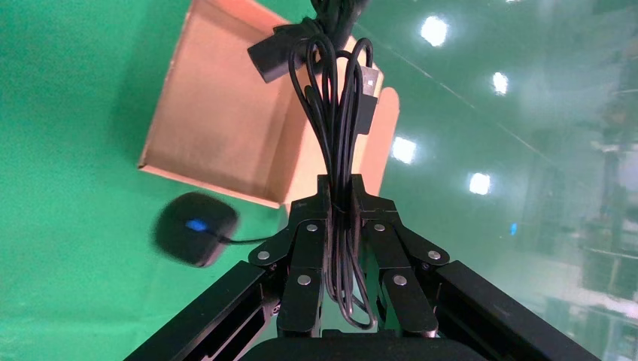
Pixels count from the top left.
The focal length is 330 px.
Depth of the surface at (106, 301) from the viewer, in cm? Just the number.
36
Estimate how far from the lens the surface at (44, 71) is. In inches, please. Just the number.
13
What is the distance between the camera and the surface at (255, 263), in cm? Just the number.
10
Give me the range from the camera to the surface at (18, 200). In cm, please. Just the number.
32
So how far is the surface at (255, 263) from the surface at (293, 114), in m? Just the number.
0.36
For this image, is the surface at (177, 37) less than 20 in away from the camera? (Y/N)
Y
